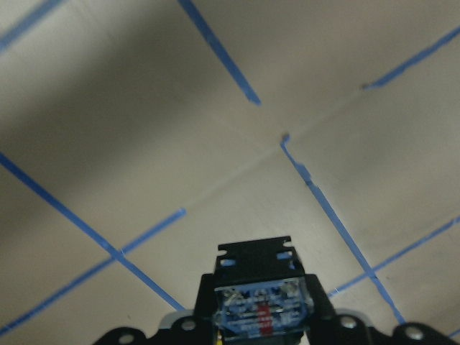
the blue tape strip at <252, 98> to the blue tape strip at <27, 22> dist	21 cm
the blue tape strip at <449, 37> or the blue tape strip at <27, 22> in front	The blue tape strip at <27, 22>
